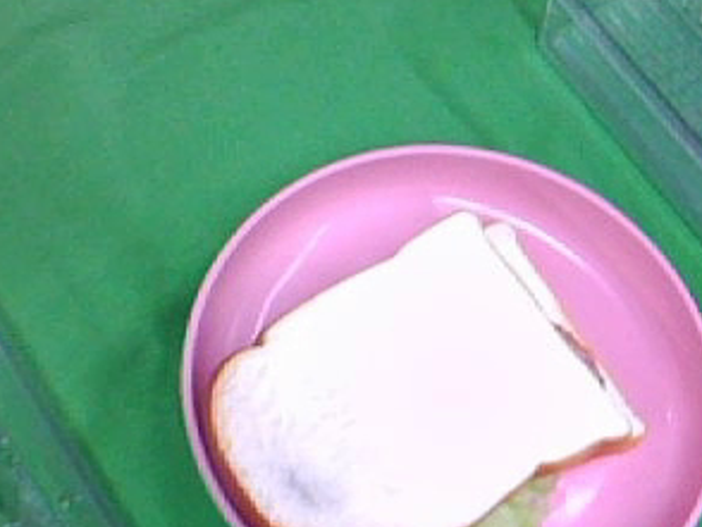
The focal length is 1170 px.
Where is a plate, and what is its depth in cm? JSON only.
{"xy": [626, 511], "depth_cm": 47.0}
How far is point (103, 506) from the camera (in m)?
0.44
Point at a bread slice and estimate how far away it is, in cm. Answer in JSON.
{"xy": [435, 380], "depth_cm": 42.9}
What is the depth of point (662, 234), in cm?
53.5
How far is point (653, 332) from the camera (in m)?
0.49
